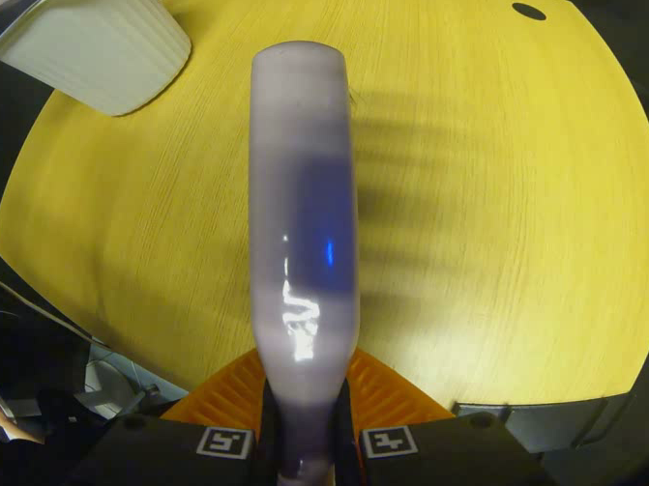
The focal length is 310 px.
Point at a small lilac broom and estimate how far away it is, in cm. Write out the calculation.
Pixel: (302, 211)
Edges: (251, 304), (358, 302)
Size in pixels = √((358 - 251)² + (304 - 302)²) = 107 px
Physical size ≈ 3.3 cm
Depth = focal length × physical size / size in pixels = 310 × 3.3 / 107 = 9.6 cm
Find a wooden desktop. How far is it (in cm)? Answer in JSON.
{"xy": [500, 259], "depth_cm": 18.5}
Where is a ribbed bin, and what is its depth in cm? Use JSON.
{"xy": [103, 37], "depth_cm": 18.1}
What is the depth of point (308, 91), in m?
0.09
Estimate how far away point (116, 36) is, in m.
0.19
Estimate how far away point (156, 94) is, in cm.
28.5
